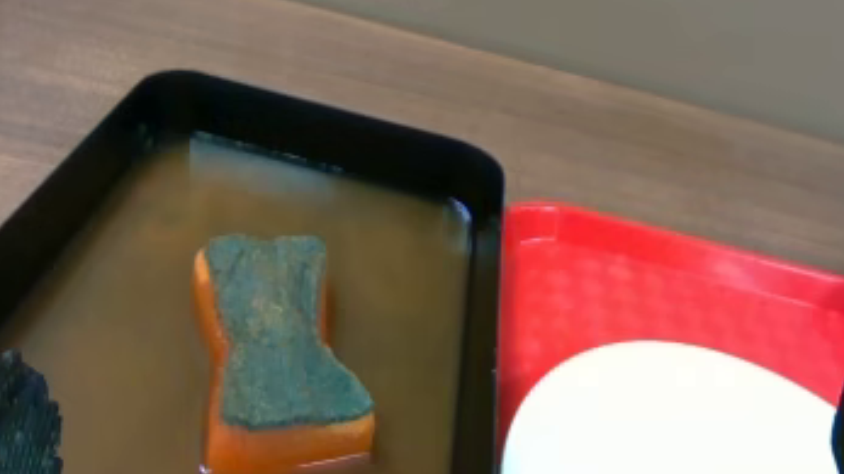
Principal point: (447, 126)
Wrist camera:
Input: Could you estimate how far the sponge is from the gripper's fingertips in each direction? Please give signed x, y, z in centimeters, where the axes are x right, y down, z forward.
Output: [-5.7, 4.5, 18.2]
